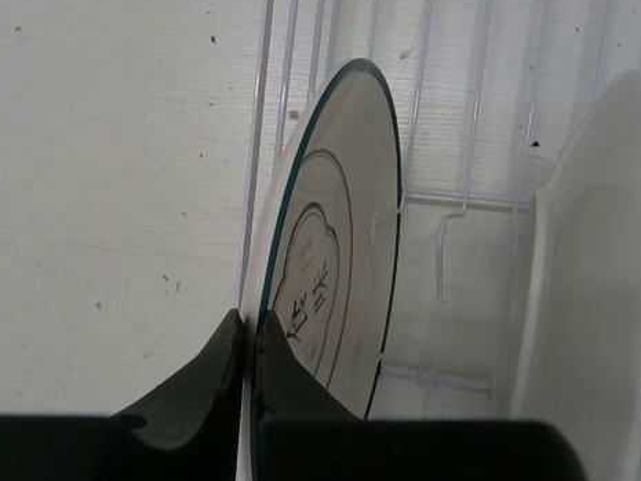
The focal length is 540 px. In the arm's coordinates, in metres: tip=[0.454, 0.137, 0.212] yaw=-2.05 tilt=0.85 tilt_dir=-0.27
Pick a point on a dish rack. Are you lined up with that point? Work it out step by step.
Dish rack: at (498, 29)
Where the gripper would land if lowered straight down: (338, 273)
Gap right in the image ≈ 0.091 m
Gap up in the image ≈ 0.144 m
Image right, in the arm's axes = (cos(yaw), sin(yaw)) = (cos(-2.05), sin(-2.05)) = (-0.461, -0.887)
Image up, in the arm's axes = (-sin(yaw), cos(yaw)) = (0.887, -0.461)
Move = gap right · image right + gap up · image up = 0.091 · (-0.461, -0.887) + 0.144 · (0.887, -0.461) = (0.086, -0.147) m
New position = tip + move = (0.454, 0.137) + (0.086, -0.147) = (0.540, -0.010) m
Length of the move = √(0.086² + (-0.147)²) = 0.170 m
Lined up (within 0.02 m)? 0.170 ≥ 0.02, so no
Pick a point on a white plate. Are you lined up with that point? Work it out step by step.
White plate: at (583, 379)
Where the gripper would land if lowered straight down: (338, 273)
Gap right in the image ≈ 0.088 m
Gap up in the image ≈ -0.013 m
Image right, in the arm's axes = (cos(yaw), sin(yaw)) = (cos(-2.05), sin(-2.05)) = (-0.461, -0.887)
Image up, in the arm's axes = (-sin(yaw), cos(yaw)) = (0.887, -0.461)
Move = gap right · image right + gap up · image up = 0.088 · (-0.461, -0.887) + (-0.013) · (0.887, -0.461) = (-0.052, -0.072) m
New position = tip + move = (0.454, 0.137) + (-0.052, -0.072) = (0.402, 0.065) m
Length of the move = √((-0.052)² + (-0.072)²) = 0.089 m
Lined up (within 0.02 m)? 0.089 ≥ 0.02, so no
